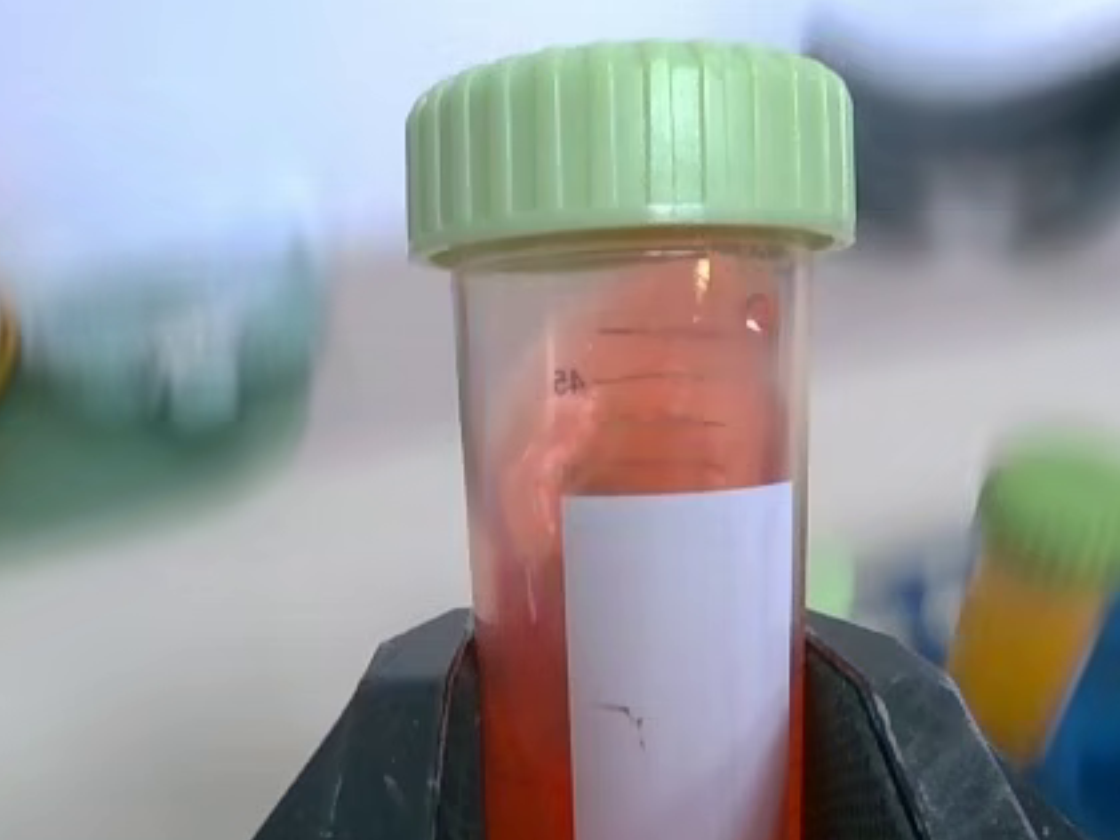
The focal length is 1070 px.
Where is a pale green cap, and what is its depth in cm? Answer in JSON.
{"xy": [601, 137], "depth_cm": 6.8}
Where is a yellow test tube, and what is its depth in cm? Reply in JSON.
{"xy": [1070, 502], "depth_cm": 21.1}
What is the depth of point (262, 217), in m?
0.545
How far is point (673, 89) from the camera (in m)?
0.068
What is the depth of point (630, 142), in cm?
6.8
